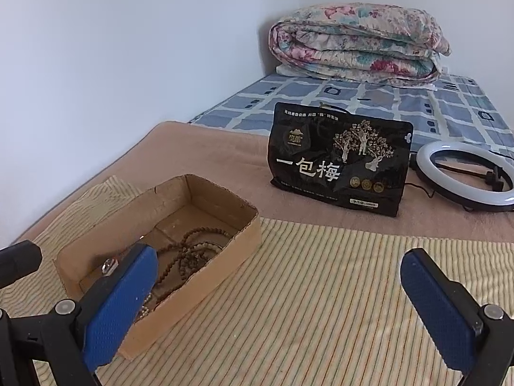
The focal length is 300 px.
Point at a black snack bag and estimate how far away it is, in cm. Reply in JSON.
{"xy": [325, 154], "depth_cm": 47.4}
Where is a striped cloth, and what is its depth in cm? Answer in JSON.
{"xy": [310, 349], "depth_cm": 26.6}
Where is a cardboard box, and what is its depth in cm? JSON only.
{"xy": [187, 202], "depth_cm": 47.9}
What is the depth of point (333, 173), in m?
0.470
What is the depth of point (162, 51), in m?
0.719
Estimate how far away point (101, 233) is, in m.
0.359
